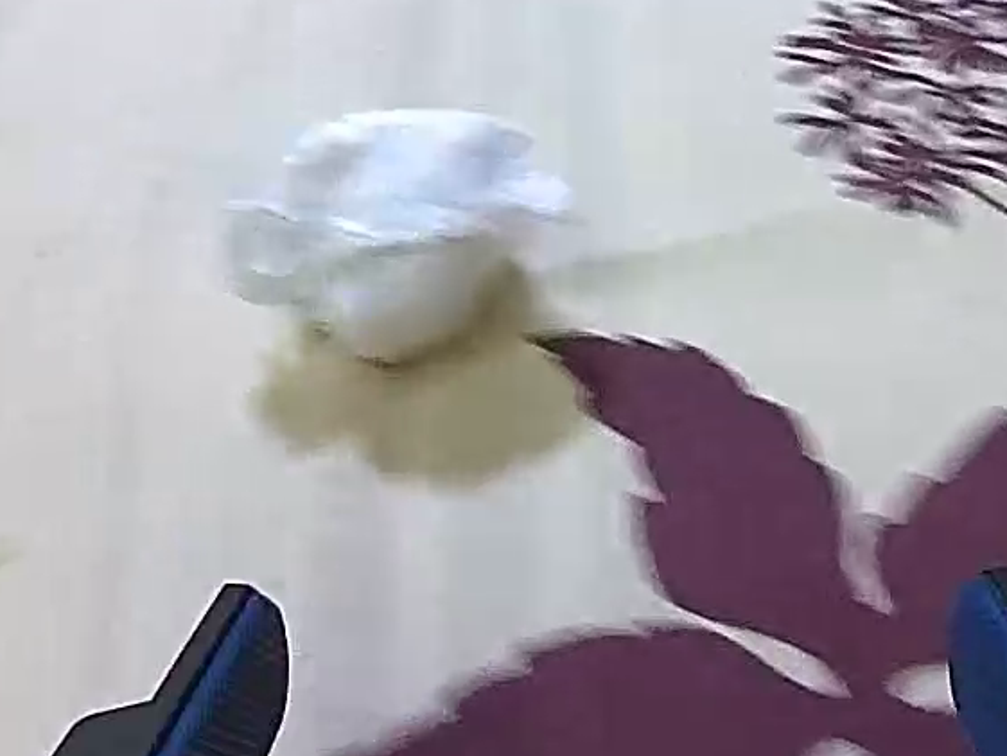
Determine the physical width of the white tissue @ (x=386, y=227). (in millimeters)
It measures about 40 millimeters.
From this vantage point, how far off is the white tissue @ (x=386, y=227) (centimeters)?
Around 16.8 centimeters.
